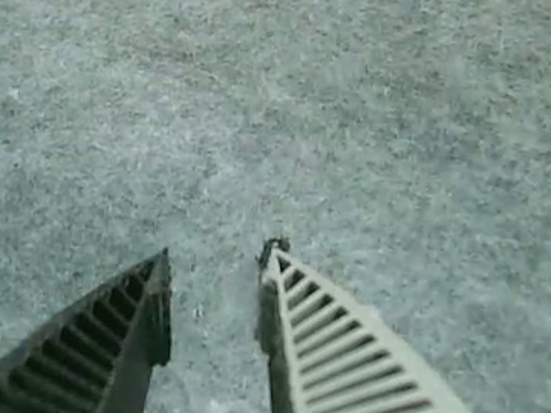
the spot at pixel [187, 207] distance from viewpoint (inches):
8.4
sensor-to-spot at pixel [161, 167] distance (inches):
8.6
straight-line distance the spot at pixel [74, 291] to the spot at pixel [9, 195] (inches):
1.6
